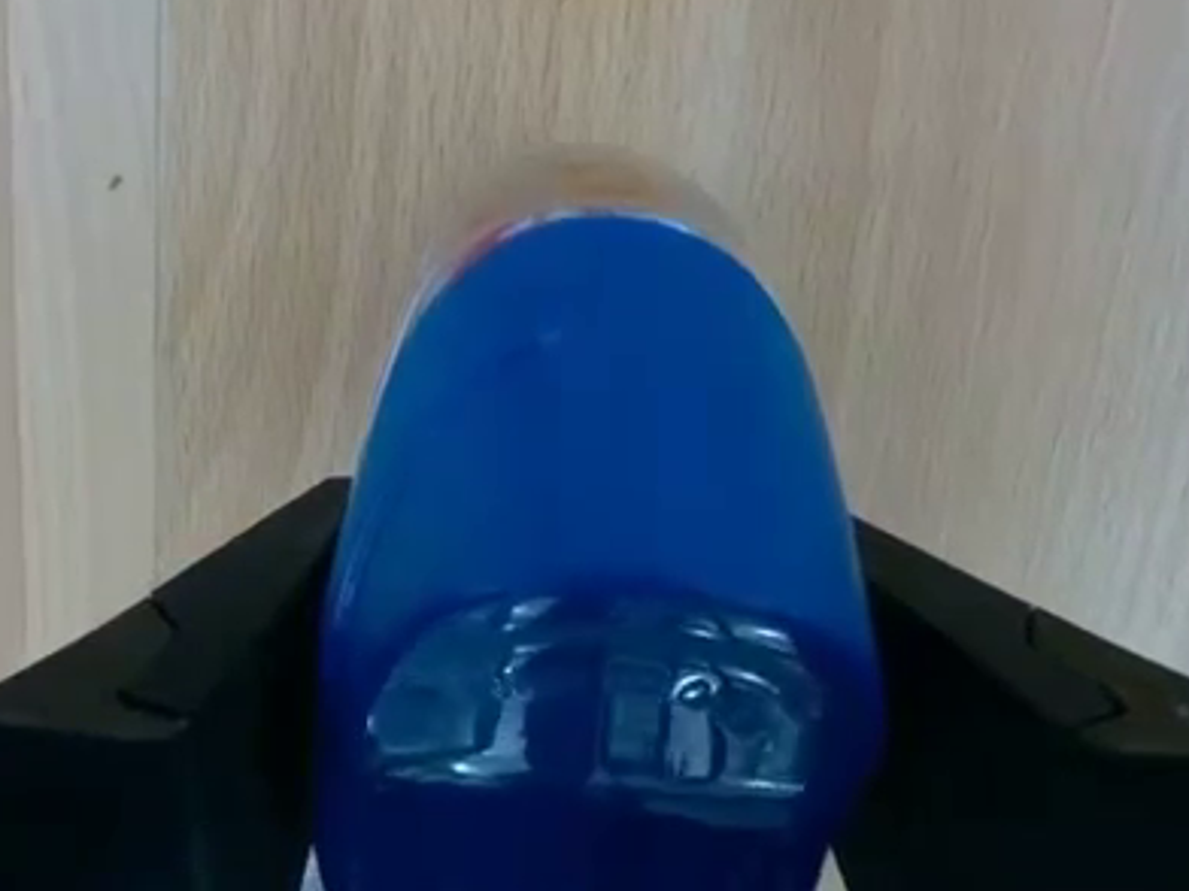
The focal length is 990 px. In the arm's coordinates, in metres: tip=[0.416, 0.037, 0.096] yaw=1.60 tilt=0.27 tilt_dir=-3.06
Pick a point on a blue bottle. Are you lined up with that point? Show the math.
Blue bottle: at (602, 568)
Going straight down, the gripper lands at: (563, 531)
Offset right in the picture ~ 0.000 m
Offset up in the picture ~ 0.008 m (measured parallel to the ground, though from here the point appears below the landing spot)
Picture right, in the arm's axes = (cos(yaw), sin(yaw)) = (cos(1.60), sin(1.60)) = (-0.029, 1.000)
Picture up, in the arm's axes = (-sin(yaw), cos(yaw)) = (-1.000, -0.029)
Move = offset right * picture right + offset up * picture up = 0.000 * (-0.029, 1.000) + 0.008 * (-1.000, -0.029) = (-0.008, 0.000) m
New position = tip + move = (0.416, 0.037) + (-0.008, 0.000) = (0.408, 0.037) m
Length of the move = sqrt((-0.008)**2 + 0.000**2) = 0.008 m
Lined up (within 0.02 m)? 0.008 < 0.02, so yes
